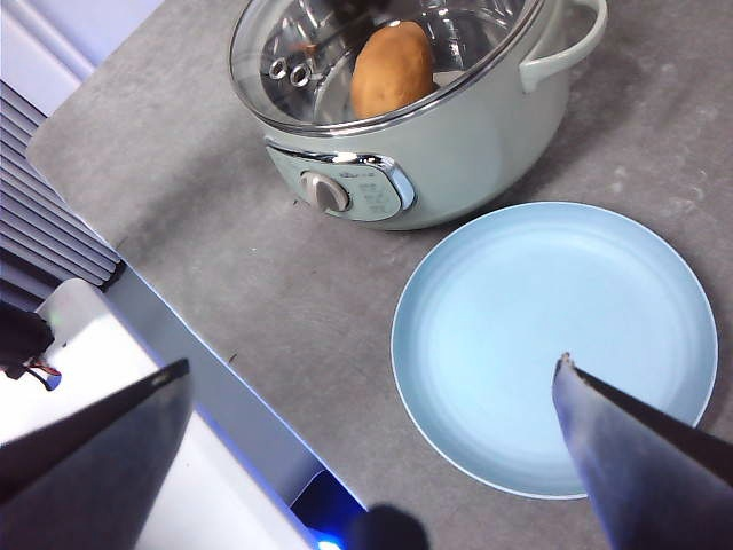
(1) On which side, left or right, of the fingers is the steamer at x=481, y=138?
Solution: right
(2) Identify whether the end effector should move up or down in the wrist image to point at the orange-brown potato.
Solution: up
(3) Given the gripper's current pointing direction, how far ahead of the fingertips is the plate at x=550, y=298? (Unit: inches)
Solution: 8.5
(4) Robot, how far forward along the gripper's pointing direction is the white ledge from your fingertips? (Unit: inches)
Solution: 12.4
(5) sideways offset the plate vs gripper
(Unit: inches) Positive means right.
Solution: 4.8
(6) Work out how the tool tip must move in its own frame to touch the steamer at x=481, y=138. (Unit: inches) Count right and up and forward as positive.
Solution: 2.7, 1.3, 9.1
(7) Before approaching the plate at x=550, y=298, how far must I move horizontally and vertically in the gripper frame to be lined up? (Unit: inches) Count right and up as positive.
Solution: 4.8, -3.0
